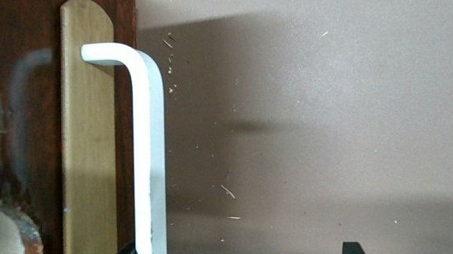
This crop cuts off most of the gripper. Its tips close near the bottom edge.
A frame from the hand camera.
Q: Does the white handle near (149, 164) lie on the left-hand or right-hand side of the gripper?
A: Left.
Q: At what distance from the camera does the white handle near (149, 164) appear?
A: 136 mm.
